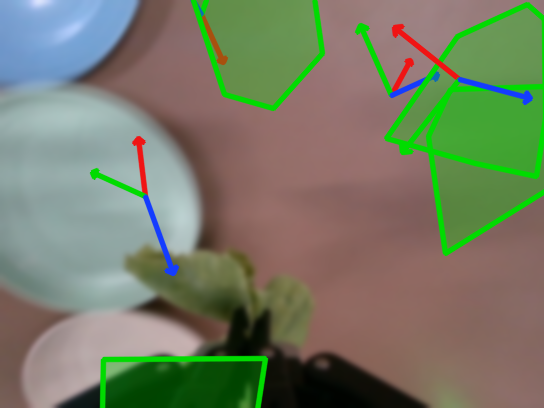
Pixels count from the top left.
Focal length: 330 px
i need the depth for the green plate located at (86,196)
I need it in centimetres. 26.8 centimetres
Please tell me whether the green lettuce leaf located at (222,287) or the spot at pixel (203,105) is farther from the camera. the spot at pixel (203,105)
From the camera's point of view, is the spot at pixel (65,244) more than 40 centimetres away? no
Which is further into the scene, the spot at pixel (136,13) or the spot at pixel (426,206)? the spot at pixel (426,206)
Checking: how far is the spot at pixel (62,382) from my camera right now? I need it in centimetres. 33.2 centimetres
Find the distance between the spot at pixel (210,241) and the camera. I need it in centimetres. 30.5 centimetres
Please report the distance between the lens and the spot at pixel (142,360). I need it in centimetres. 32.9 centimetres
